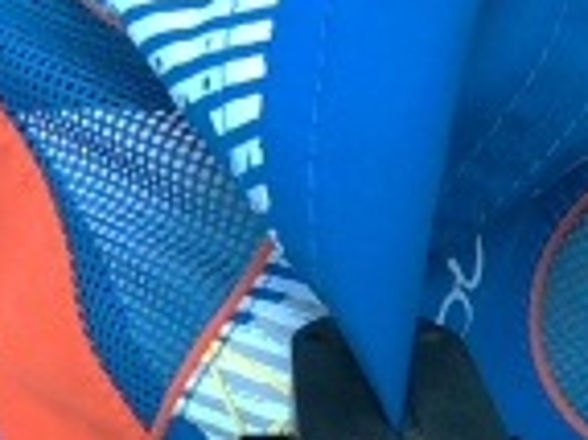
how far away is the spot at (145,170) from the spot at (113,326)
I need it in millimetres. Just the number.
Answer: 24
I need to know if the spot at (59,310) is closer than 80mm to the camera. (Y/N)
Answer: N
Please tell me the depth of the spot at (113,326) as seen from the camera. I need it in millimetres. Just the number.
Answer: 136
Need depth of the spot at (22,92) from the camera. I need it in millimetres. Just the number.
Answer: 140
